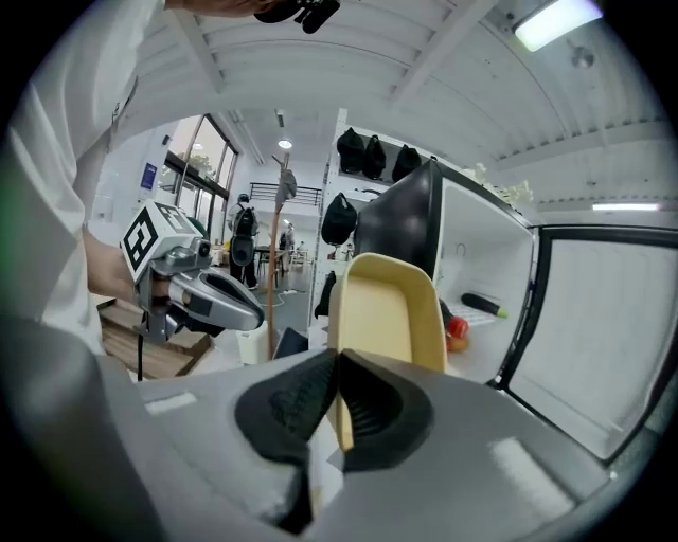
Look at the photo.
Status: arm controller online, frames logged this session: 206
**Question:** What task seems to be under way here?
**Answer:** Moving food between a bin and a fridge

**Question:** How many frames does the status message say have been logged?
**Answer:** 206 frames

**Question:** Do you think the container seen at (387, 317) or pixel (424, 132) is closer to the camera?
**Answer:** the container seen at (387, 317)

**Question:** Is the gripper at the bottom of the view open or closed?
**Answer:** Closed, or nearly so

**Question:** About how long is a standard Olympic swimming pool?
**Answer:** 50 metres

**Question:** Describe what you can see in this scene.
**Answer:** A gripper with black fingertips is in front of a pale yellow bin, next to a small fridge with its door open and some food inside. On the left, a person in white has another gripper with a black and white marker on it. Behind them is a bright room with black bags on shelves, large windows and a person in dark clothes.

